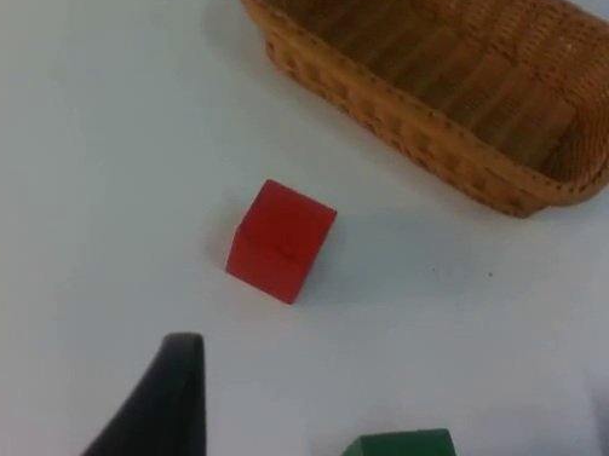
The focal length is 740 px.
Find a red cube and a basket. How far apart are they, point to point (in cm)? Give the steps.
Red cube: at (282, 231), depth ≈ 45.1 cm
Basket: at (470, 68), depth ≈ 61.8 cm
Offset in the image plane ≈ 20.8 cm
Depth offset = 61.8 - 45.1 = 16.7 cm
Total distance = √(offset in the image plane² + depth offset²) = √(20.8² + 16.7²) = 26.7 cm
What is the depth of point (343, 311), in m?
0.481
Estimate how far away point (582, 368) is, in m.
0.481
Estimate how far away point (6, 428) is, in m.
0.410
